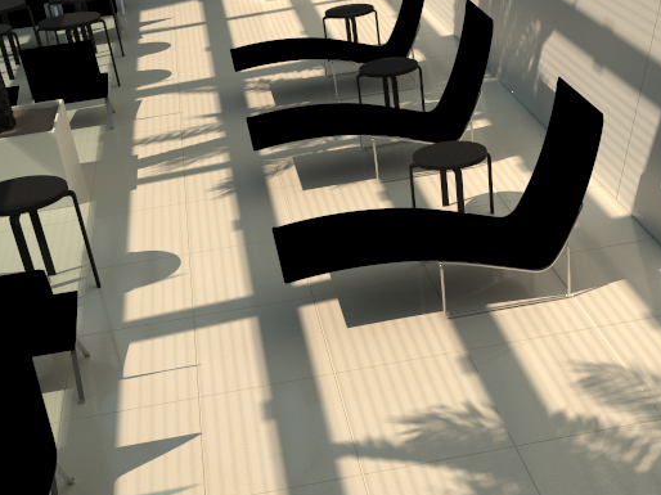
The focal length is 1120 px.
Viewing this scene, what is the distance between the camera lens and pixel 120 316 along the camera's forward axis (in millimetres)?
7924

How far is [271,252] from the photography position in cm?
864

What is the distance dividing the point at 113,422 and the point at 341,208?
10.8 feet

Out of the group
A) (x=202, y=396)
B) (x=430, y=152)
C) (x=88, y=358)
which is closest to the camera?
(x=202, y=396)

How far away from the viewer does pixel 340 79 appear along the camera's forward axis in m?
12.9

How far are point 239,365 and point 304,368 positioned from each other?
1.40 feet

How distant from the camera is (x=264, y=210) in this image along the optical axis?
31.1 ft

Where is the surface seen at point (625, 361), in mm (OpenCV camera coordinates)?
(1714, 646, 6452)

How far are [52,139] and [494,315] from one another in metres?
4.49

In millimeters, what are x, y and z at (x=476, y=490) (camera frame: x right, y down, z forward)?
(724, 1192, 5466)

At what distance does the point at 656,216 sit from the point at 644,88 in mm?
990

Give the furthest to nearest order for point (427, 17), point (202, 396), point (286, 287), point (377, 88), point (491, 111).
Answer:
point (427, 17), point (377, 88), point (491, 111), point (286, 287), point (202, 396)

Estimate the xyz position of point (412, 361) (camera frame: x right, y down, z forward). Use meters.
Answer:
(0.49, 0.68, 6.79)

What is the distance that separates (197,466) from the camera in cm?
603

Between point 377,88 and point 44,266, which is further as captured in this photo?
point 377,88

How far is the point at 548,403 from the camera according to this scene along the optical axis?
6.15 meters

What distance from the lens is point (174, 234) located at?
9223 millimetres

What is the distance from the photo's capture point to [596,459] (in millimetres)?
5577

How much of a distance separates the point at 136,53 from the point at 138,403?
9.05m

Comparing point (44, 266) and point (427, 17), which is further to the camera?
point (427, 17)

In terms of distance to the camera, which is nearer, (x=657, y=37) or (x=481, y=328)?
(x=481, y=328)

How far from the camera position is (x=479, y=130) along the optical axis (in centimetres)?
1067

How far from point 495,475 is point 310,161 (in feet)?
17.5
